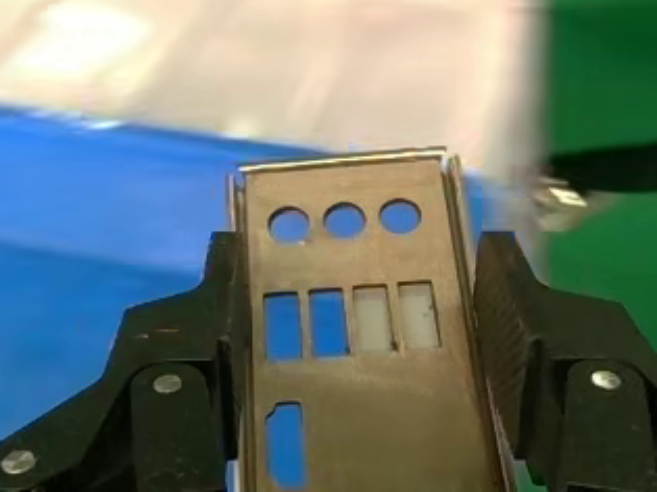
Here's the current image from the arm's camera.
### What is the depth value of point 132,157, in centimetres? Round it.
around 41 centimetres

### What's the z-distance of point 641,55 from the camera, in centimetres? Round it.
around 135 centimetres

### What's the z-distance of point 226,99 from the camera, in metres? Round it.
around 0.57 metres

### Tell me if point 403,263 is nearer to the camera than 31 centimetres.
yes

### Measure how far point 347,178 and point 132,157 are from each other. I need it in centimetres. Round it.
around 26 centimetres

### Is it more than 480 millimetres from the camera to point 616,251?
yes

